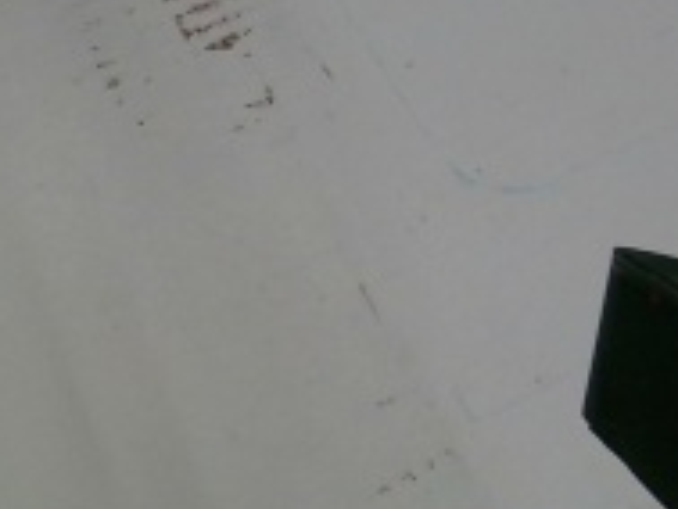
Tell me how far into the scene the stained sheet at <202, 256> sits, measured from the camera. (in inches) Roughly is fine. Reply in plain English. Roughly 12 inches.
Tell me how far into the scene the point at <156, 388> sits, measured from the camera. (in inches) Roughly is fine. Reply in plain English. Roughly 11 inches.
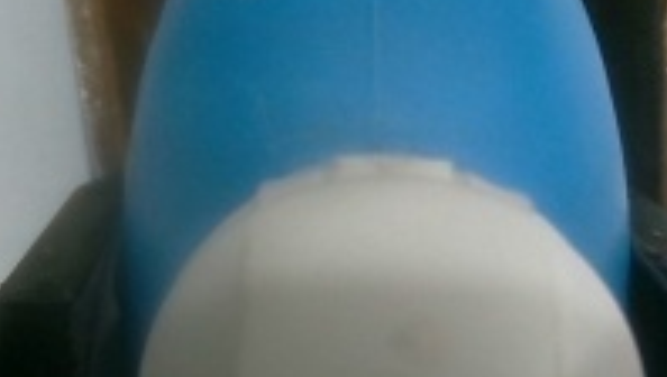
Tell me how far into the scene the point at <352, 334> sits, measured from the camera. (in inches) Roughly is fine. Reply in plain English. Roughly 2 inches.
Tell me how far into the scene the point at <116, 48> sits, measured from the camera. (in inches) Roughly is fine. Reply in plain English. Roughly 5 inches.
